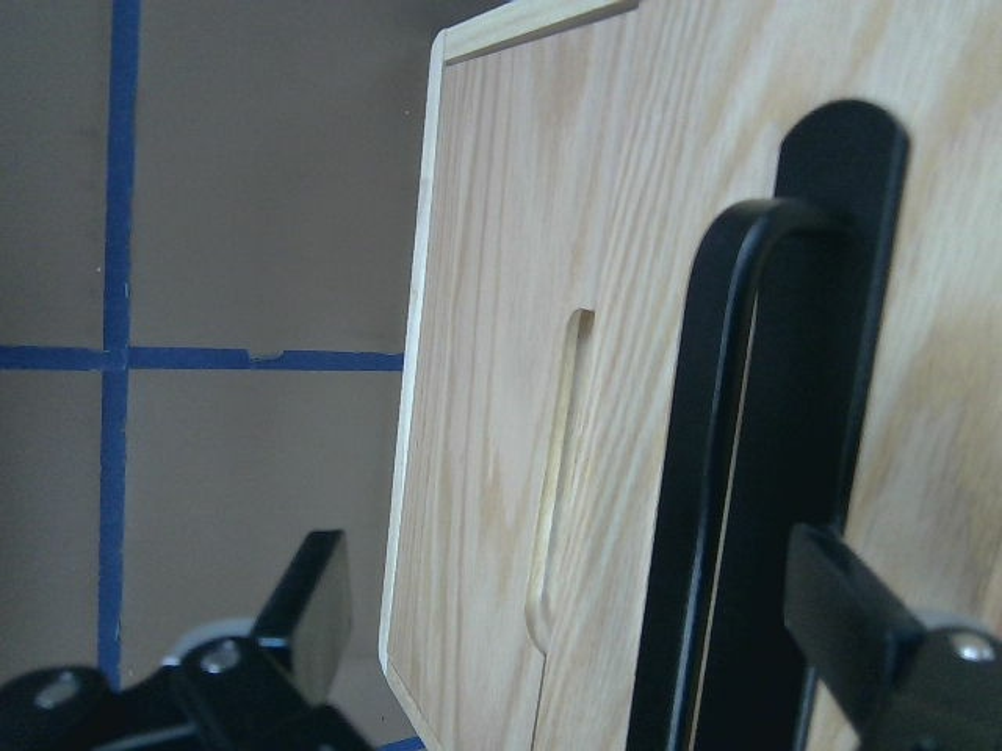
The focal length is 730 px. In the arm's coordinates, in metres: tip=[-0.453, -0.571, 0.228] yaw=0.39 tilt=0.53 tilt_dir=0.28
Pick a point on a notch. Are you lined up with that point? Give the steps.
Notch: at (556, 468)
Going straight down, the gripper lands at: (309, 351)
Offset right in the image ≈ 0.044 m
Offset up in the image ≈ -0.016 m
Image right, in the arm's axes = (cos(yaw), sin(yaw)) = (cos(0.39), sin(0.39)) = (0.925, 0.380)
Image up, in the arm's axes = (-sin(yaw), cos(yaw)) = (-0.380, 0.925)
Move = offset right · image right + offset up · image up = 0.044 · (0.925, 0.380) + (-0.016) · (-0.380, 0.925) = (0.047, 0.002) m
New position = tip + move = (-0.453, -0.571) + (0.047, 0.002) = (-0.406, -0.569) m
Length of the move = √(0.047² + 0.002²) = 0.047 m
Lined up (within 0.02 m)? 0.047 ≥ 0.02, so no
